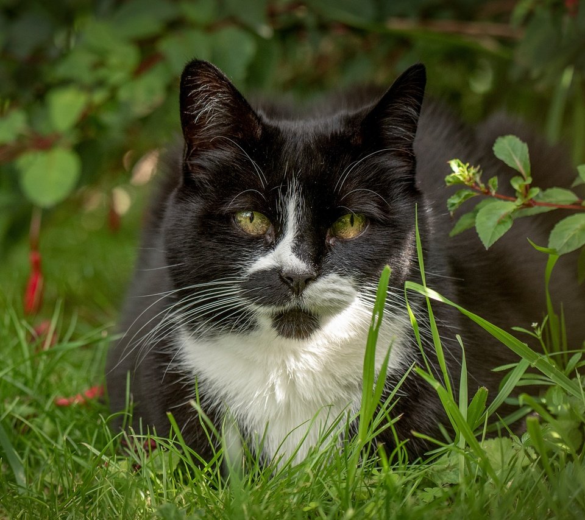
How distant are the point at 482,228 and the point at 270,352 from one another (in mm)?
500

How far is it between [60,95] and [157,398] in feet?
4.04

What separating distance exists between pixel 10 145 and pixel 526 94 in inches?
82.7

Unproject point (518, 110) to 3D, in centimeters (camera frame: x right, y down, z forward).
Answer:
(98, -65, 312)

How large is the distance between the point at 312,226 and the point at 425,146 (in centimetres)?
67

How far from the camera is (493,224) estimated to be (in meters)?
1.40

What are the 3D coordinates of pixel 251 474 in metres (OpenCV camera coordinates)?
(-0.08, 0.40, 1.33)

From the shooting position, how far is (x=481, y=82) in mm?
3092

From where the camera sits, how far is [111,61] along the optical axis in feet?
7.80

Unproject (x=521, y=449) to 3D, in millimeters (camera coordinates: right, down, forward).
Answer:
(435, 360, 1356)

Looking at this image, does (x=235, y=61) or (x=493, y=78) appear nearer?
(x=235, y=61)

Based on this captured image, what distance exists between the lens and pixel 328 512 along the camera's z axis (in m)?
1.25

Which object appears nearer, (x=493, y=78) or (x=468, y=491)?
(x=468, y=491)

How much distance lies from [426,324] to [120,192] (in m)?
2.94

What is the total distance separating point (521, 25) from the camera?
110 inches

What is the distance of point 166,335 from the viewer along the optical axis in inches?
64.4

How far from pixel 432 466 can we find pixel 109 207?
9.25 feet

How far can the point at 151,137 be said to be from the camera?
2.86 metres

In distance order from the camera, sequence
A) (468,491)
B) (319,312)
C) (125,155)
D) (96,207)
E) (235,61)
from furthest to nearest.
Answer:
(96,207) > (125,155) > (235,61) > (319,312) > (468,491)

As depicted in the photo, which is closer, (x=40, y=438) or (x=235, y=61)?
(x=40, y=438)

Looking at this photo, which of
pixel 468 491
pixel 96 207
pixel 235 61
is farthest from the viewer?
pixel 96 207

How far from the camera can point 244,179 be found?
4.94ft

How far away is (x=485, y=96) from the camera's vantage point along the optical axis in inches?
126
